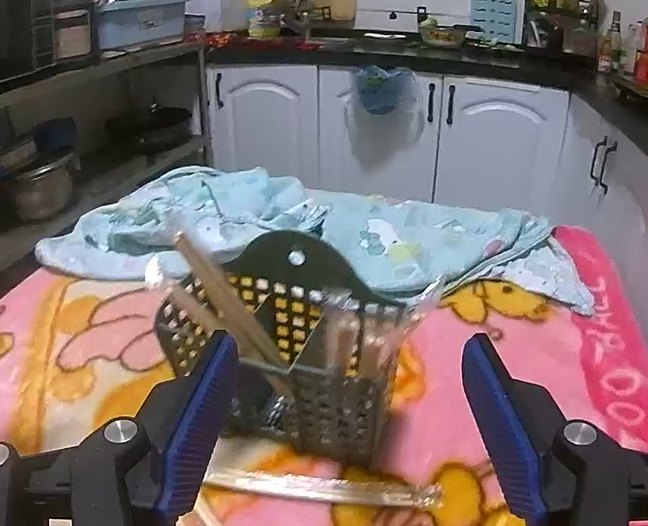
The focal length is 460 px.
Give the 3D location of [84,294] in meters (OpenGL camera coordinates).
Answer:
(-0.308, -0.045, -0.530)

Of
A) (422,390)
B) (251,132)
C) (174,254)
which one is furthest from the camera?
(251,132)

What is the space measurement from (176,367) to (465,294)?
34.4cm

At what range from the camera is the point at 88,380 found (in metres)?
0.41

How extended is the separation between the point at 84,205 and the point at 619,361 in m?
1.21

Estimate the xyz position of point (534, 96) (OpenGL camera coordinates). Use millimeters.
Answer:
(645, 506, -1230)

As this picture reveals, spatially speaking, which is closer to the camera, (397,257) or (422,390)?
(422,390)

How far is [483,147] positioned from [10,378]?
54.20 inches

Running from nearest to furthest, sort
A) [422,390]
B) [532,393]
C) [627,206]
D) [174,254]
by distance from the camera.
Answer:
[532,393], [422,390], [174,254], [627,206]

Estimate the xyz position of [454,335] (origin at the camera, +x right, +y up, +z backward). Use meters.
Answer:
(0.138, -0.078, -0.471)

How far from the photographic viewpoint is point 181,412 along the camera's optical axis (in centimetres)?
9.0

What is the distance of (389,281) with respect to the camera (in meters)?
0.53

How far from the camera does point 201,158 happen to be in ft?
5.40

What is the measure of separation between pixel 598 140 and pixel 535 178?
411 mm

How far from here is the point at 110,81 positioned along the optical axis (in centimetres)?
151.9

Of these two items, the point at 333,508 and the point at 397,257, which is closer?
the point at 333,508

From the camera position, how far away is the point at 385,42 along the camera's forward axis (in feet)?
5.13

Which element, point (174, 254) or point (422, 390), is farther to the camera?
point (174, 254)

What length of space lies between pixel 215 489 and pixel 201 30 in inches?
66.08

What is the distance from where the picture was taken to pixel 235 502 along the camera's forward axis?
310mm

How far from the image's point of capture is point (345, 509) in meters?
0.31

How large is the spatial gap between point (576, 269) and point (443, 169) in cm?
94.9

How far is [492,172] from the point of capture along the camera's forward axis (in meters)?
1.39
